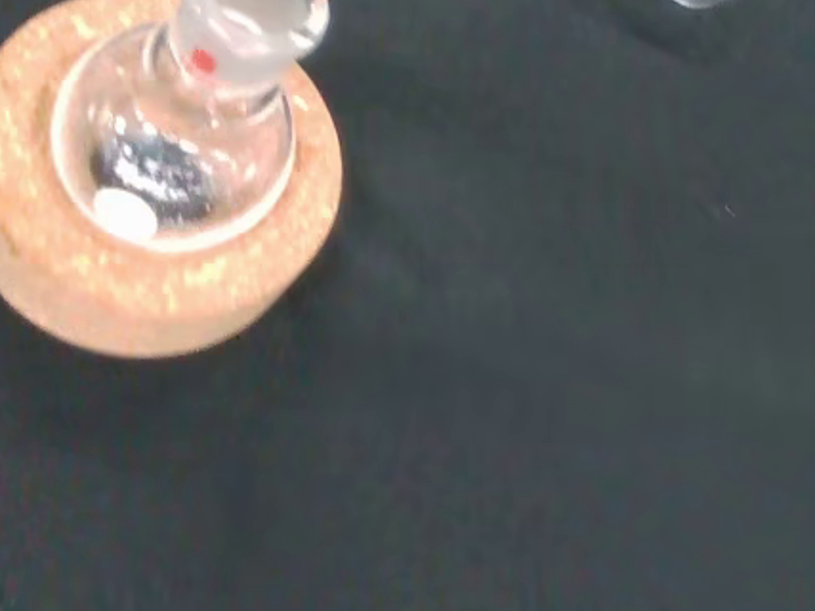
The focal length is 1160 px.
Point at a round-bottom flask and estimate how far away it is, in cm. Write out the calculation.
Pixel: (170, 128)
Edges: (77, 63), (291, 119)
Apparent size = sqrt((291 - 77)^2 + (119 - 63)^2) = 221 px
Physical size: about 4.4 cm
Depth = focal length * physical size / apparent size = 1160 * 4.4 / 221 = 23.1 cm
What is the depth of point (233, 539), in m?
0.26
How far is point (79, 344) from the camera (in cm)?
25.5
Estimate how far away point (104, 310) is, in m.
0.24
